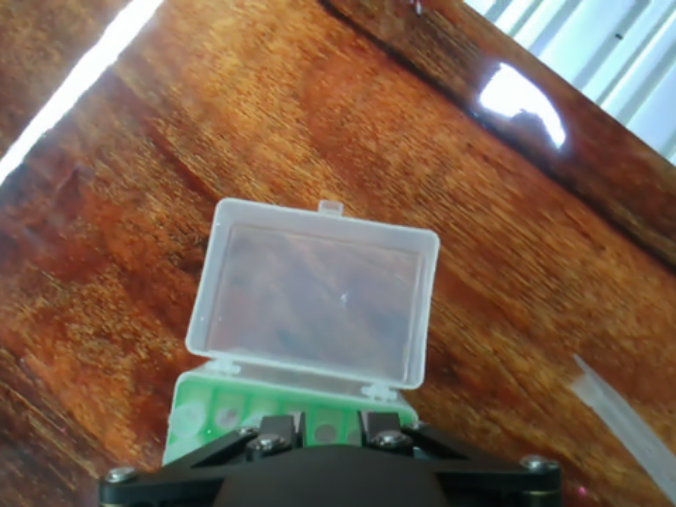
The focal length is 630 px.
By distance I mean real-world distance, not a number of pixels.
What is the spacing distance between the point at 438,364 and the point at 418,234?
0.447 feet

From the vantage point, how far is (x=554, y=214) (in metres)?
0.457

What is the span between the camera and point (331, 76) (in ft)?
1.512

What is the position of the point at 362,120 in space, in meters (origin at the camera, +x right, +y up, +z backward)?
(0.018, 0.097, -0.460)

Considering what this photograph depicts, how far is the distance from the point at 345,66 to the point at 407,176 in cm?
9.2

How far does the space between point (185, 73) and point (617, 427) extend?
0.398 metres

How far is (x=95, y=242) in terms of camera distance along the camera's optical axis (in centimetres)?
46.0

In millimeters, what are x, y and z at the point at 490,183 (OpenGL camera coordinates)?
(110, 50, -458)

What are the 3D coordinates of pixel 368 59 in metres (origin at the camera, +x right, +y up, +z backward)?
(0.022, 0.141, -0.461)

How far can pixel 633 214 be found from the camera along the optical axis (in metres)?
0.457

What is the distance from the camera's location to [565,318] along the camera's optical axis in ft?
1.495

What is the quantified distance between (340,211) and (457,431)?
0.583ft

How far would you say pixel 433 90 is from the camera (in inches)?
18.11

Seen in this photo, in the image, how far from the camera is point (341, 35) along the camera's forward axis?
0.461 m

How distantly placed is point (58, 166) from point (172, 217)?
3.54 inches

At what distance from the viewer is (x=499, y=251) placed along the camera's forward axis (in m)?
0.457

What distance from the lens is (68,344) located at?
460 mm

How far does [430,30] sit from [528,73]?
78 mm
